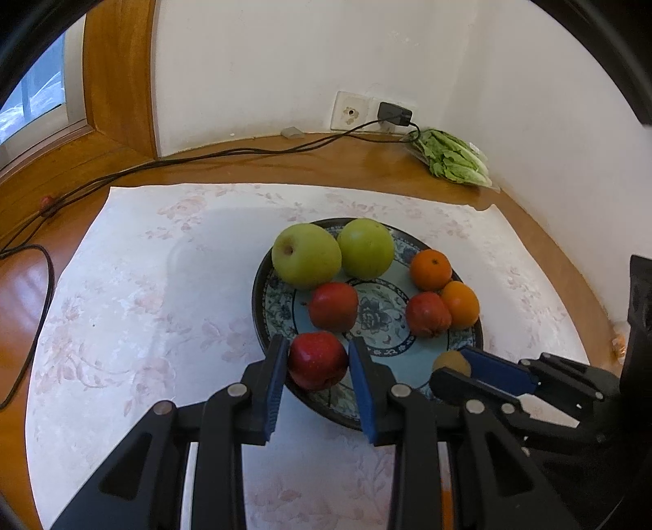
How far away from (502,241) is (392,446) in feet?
1.097

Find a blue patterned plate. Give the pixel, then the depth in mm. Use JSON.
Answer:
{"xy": [469, 330], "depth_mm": 169}

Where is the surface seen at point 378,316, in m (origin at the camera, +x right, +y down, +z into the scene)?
(0.045, 0.027, 0.175)

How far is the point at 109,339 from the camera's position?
123 millimetres

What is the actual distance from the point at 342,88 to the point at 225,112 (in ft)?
0.769

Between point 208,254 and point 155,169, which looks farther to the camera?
point 155,169

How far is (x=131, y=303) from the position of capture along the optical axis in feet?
0.476

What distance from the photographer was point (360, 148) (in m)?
0.418

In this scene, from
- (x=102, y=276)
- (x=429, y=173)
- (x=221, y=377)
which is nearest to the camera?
(x=221, y=377)

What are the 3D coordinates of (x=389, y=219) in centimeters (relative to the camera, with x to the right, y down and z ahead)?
(8.4, -6.7, 27.0)

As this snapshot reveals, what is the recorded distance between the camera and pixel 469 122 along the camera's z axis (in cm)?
51.1

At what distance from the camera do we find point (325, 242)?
0.151 m

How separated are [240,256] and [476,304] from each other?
0.190m

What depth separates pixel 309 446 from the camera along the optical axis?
115mm

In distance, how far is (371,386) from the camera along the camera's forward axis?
0.265 feet

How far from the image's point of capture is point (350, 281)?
0.627 ft

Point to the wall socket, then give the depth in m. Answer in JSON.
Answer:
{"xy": [351, 111], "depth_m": 0.429}

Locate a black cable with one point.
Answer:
[204, 157]

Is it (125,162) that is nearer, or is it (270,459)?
(270,459)

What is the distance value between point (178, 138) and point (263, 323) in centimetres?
34.2

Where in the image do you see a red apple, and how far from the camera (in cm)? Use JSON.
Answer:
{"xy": [318, 360], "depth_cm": 11.1}
